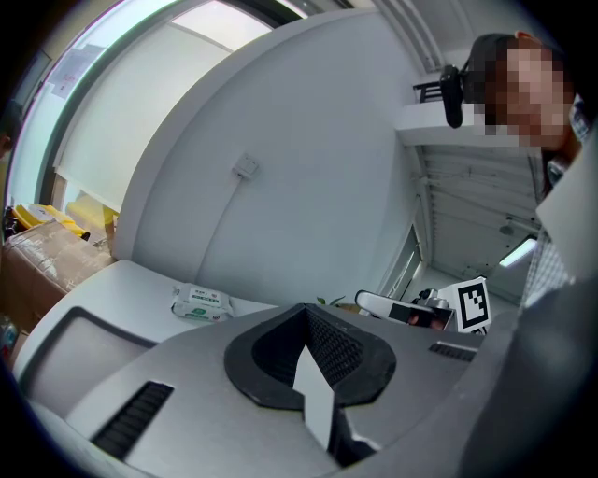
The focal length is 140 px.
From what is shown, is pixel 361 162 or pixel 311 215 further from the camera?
pixel 361 162

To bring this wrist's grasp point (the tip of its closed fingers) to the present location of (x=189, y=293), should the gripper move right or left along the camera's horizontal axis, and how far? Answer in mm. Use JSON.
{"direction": "left", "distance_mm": 330}

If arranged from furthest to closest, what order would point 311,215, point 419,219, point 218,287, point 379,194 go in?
point 419,219 → point 379,194 → point 311,215 → point 218,287

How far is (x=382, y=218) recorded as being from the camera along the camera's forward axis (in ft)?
3.892

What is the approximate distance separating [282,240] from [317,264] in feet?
1.015

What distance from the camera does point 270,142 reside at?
20.60 inches

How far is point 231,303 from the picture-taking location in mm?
471

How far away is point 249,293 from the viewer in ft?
2.217

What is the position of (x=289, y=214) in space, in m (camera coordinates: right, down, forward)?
(-0.056, -0.111, 0.674)

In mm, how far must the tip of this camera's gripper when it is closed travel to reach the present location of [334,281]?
1002

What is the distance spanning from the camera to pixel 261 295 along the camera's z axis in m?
0.717

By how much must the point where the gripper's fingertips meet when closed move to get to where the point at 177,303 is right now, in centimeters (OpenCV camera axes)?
(-33.0, 12.2, 17.1)

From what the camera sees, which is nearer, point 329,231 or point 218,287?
point 218,287

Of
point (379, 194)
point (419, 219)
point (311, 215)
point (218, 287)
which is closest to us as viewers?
point (218, 287)

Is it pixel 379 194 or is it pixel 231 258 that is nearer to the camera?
pixel 231 258

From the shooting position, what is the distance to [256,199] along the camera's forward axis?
57.2 centimetres

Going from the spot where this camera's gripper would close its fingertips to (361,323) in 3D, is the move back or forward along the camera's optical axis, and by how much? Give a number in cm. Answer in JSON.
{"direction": "back", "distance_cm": 3.3}

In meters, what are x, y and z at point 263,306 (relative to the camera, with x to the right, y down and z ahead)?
(-0.163, 0.302, 0.565)

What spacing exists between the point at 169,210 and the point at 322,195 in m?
0.703

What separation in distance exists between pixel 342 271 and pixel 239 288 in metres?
0.750

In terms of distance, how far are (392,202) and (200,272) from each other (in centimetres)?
158.8

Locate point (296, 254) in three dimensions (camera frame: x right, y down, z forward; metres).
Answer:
(-0.022, 0.094, 0.768)

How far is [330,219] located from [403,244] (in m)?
1.496

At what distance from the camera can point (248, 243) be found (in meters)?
0.607

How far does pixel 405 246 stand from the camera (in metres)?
2.279

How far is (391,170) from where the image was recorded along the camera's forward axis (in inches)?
42.05

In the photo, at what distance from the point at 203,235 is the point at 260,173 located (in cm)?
34.4
